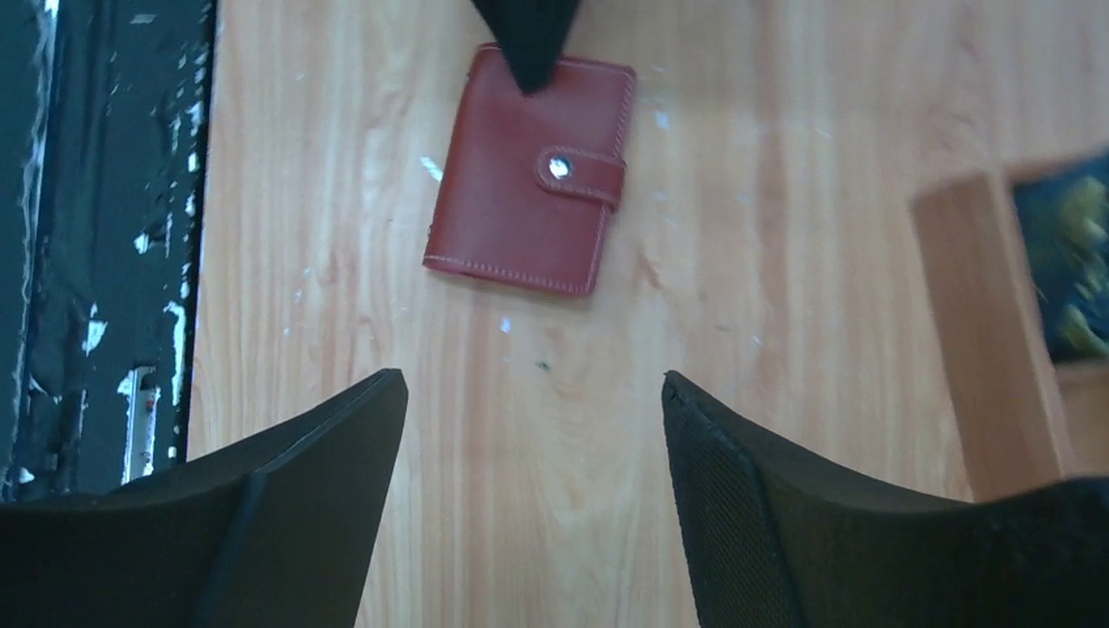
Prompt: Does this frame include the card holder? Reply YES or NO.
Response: YES.

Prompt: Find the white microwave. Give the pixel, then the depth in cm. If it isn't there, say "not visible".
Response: not visible

